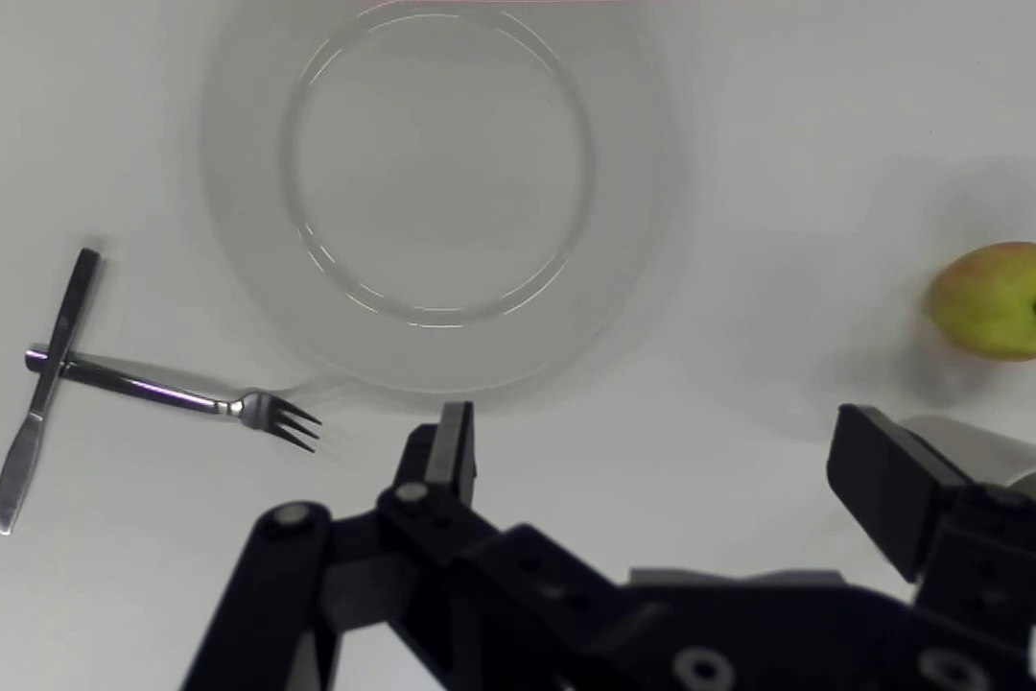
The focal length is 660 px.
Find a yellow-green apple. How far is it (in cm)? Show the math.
Location: (1009, 298)
Opposite edges: (1007, 242), (1007, 361)
Size in the image = 361 - 242 = 119 px
True size ~ 6.6 cm
Distance = focal length * true size / size in the image = 660 * 6.6 / 119 = 36.6 cm
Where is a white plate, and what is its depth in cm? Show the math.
Location: (442, 355)
Opposite edges: (207, 199), (671, 199)
Size in the image = 671 - 207 = 464 px
True size ~ 25.9 cm
Distance = focal length * true size / size in the image = 660 * 25.9 / 464 = 36.8 cm
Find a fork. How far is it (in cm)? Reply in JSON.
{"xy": [151, 388], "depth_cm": 40.5}
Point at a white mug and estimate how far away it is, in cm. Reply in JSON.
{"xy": [966, 446], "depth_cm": 38.1}
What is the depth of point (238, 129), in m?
0.359
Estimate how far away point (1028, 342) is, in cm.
35.4
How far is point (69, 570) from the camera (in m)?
0.435
